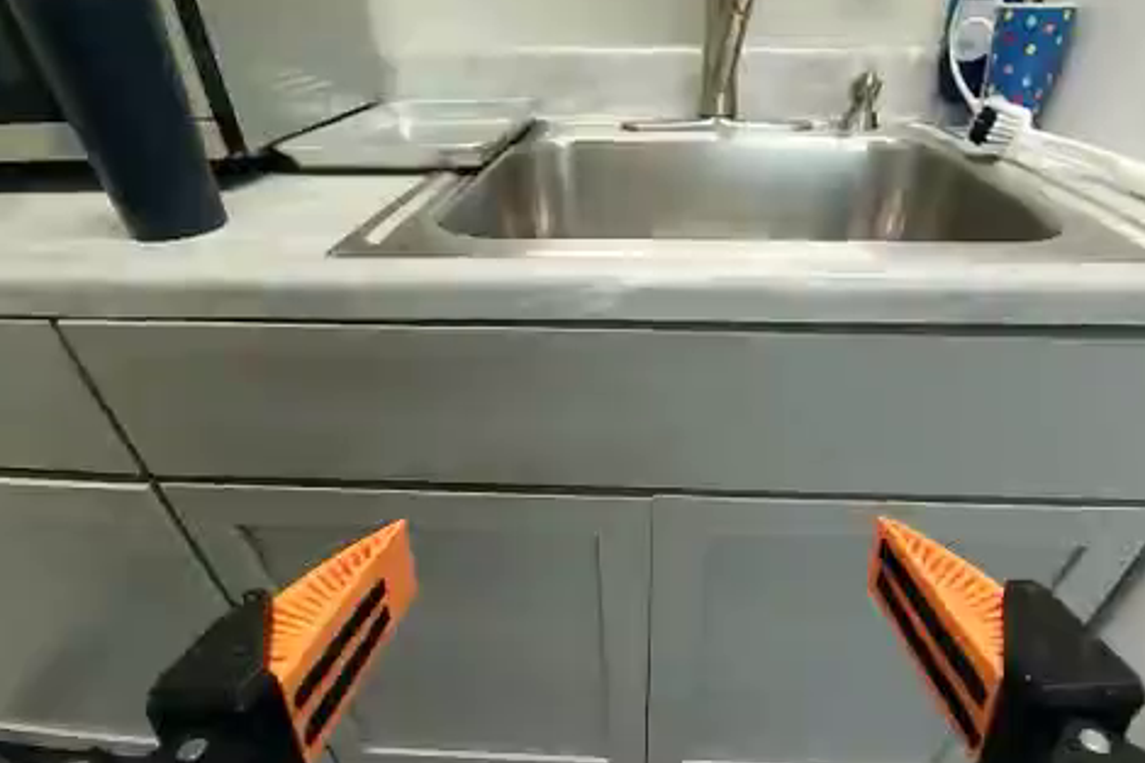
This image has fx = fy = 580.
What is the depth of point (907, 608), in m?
0.157
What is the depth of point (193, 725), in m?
0.104
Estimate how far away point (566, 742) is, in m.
0.717
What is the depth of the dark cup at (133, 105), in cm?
39.4
